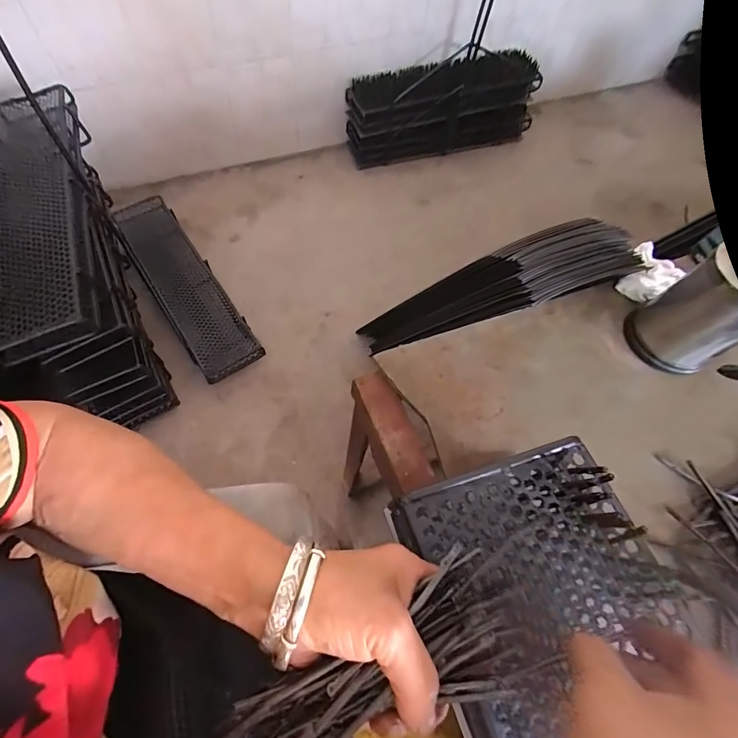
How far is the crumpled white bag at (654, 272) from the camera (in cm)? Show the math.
Edge pixels: (667, 259), (630, 301)
Physical span ~ 6.4 cm
Apparent span = sqrt((667 - 630)**2 + (301 - 259)**2) = 56 px
Focal length ~ 390 px
Distance from the camera = focal length * physical span / apparent span = 390 * 6.4 / 56 = 44.6 cm
